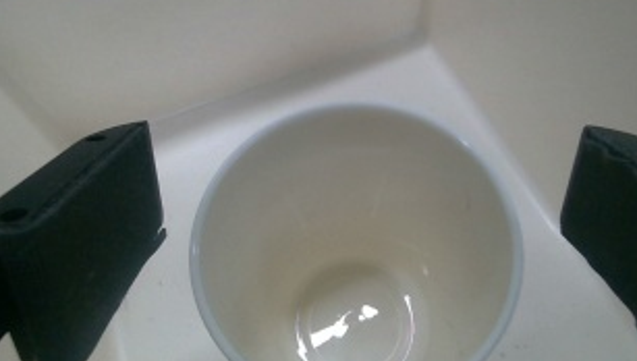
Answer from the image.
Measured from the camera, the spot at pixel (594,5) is 15 cm away.
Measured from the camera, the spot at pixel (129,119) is 25 cm away.
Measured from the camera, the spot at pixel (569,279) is 19 cm away.
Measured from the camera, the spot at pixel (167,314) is 20 cm away.
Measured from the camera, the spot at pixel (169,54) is 23 cm away.
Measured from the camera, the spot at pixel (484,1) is 20 cm away.
